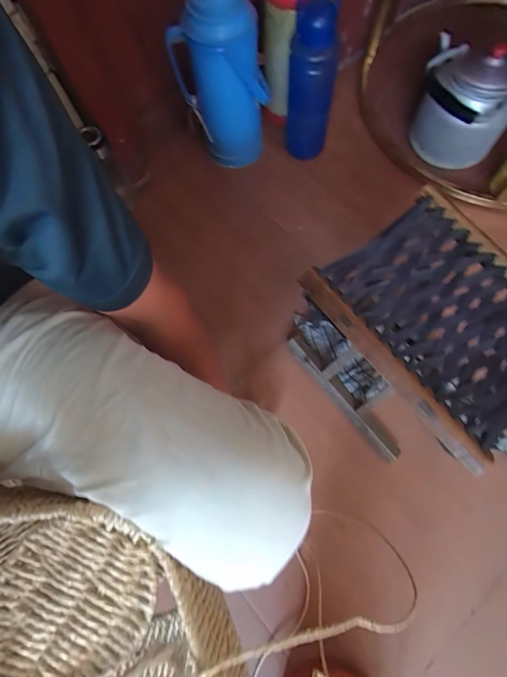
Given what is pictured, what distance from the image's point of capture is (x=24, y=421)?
283 mm

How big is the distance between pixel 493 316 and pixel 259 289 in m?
0.471

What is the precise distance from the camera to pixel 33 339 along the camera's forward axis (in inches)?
11.66

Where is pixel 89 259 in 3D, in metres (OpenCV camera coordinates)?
(-0.121, -0.058, 0.243)

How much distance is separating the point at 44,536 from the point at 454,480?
0.645 m

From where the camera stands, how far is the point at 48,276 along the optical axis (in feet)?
0.810

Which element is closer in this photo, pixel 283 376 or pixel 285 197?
pixel 283 376

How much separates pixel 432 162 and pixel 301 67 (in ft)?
1.493

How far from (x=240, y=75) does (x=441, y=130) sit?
0.500 m

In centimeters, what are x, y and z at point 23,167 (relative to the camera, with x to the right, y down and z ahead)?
(-12.3, -9.1, 17.8)

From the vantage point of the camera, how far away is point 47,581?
22.9 cm

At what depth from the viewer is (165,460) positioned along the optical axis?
0.729 ft

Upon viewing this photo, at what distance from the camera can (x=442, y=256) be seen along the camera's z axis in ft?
1.459

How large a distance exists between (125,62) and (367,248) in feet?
2.071

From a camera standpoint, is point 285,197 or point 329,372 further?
point 285,197

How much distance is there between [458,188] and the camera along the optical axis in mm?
816

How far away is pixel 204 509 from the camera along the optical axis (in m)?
0.213

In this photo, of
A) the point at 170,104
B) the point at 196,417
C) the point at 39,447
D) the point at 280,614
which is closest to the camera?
the point at 196,417

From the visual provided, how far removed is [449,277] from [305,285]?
0.199 meters

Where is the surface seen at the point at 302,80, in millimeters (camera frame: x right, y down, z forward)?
(105, -545, 697)

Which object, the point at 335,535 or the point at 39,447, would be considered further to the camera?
the point at 335,535

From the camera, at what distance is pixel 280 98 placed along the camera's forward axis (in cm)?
79.3

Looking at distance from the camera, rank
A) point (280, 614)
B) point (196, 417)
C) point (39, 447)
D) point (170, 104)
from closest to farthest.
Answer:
point (196, 417) → point (39, 447) → point (280, 614) → point (170, 104)
